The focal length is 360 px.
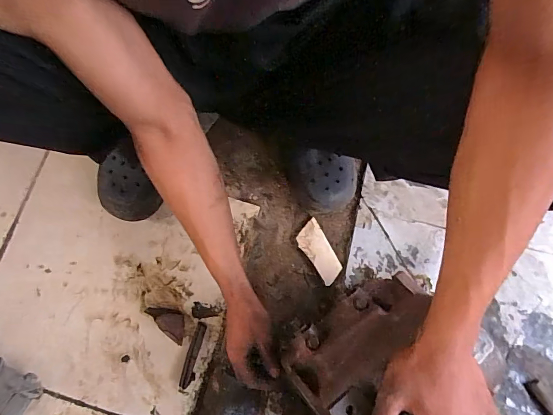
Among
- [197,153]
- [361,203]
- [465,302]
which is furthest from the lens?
[361,203]

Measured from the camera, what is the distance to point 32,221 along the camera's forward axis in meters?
0.584

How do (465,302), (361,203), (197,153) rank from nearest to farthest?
1. (465,302)
2. (197,153)
3. (361,203)

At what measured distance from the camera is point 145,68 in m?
0.338

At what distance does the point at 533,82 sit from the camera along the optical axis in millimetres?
265

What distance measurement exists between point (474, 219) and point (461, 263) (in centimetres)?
4.1

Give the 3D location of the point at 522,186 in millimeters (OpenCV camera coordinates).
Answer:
(175, -14, 285)

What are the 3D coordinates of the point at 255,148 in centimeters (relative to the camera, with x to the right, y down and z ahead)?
(-4.2, -10.8, 68.0)

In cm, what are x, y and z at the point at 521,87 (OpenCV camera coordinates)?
(16.2, -7.9, 27.0)

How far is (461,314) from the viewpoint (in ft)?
1.064

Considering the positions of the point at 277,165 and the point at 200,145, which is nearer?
the point at 200,145

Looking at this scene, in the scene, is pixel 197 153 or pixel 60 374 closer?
pixel 197 153

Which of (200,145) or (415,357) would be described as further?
(200,145)

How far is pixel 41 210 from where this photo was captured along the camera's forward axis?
593 mm

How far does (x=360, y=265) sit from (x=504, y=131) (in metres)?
0.380

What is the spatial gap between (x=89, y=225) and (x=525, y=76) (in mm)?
609

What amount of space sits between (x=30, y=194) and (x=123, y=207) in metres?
0.198

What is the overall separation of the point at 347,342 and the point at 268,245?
0.769 feet

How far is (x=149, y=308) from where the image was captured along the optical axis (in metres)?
0.563

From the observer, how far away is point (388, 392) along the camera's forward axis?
1.150ft

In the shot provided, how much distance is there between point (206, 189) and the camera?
1.409 feet

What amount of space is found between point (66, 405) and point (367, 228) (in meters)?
0.574

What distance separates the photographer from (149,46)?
0.350m
